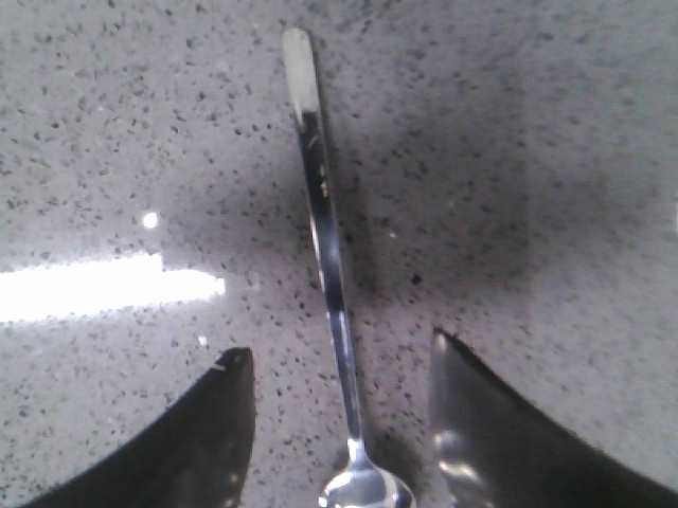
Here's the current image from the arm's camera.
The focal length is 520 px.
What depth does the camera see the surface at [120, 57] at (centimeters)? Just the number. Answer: 15.6
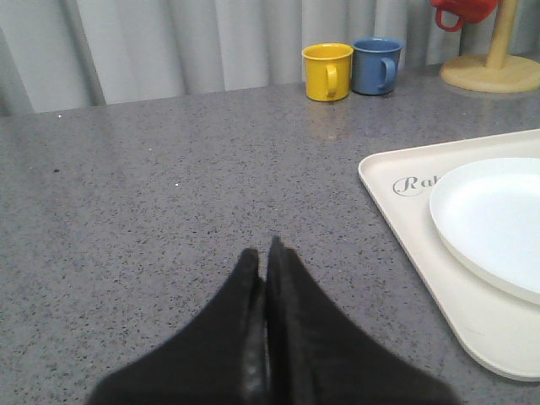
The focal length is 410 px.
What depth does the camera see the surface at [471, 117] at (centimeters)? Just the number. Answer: 54.7
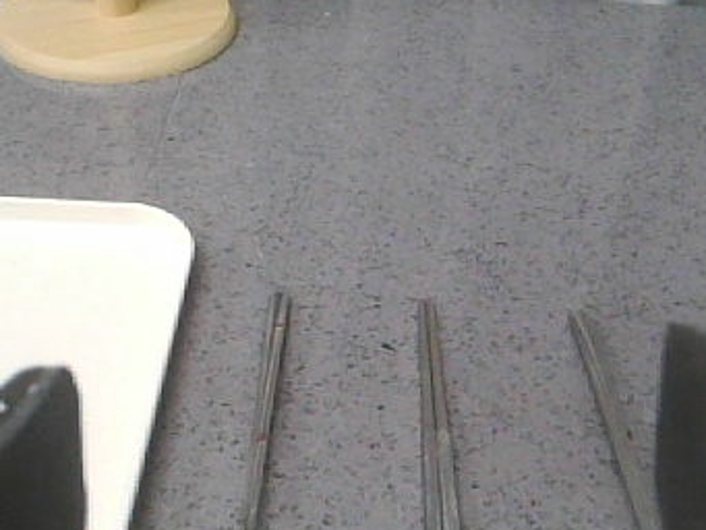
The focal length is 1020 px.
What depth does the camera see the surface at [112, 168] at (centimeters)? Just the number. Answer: 51.7
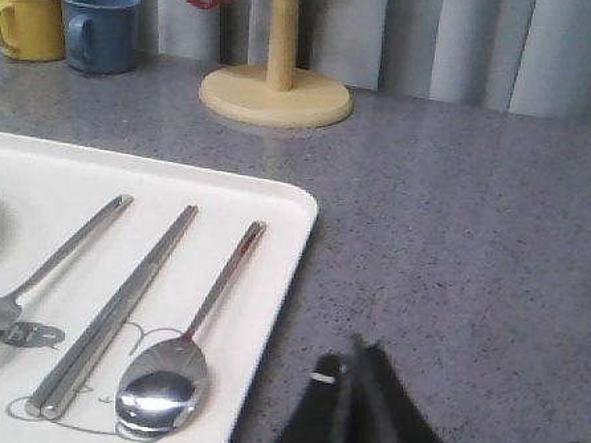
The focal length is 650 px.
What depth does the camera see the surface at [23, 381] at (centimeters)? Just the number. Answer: 30.2
